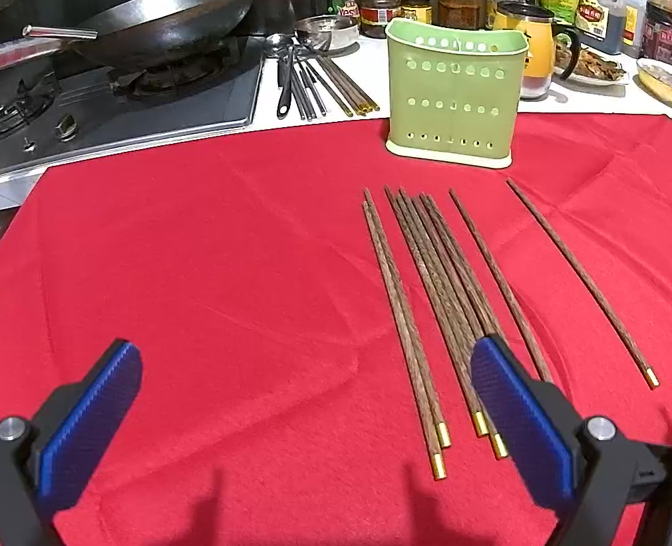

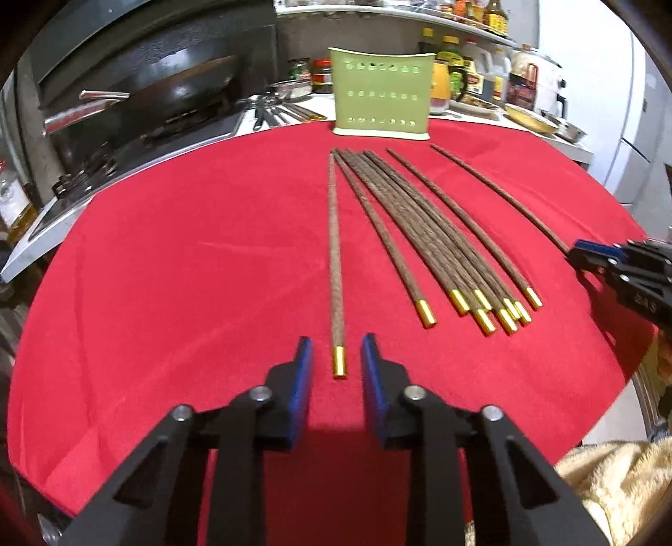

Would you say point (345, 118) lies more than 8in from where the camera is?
yes
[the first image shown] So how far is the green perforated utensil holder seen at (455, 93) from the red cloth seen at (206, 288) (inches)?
11.5
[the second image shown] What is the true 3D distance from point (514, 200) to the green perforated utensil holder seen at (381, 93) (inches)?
8.6
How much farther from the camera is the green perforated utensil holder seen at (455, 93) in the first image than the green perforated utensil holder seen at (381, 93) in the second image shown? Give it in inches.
3.4
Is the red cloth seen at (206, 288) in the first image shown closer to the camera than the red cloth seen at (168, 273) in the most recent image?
no
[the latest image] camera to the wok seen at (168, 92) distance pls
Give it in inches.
12.8
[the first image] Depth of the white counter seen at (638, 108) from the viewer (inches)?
20.2
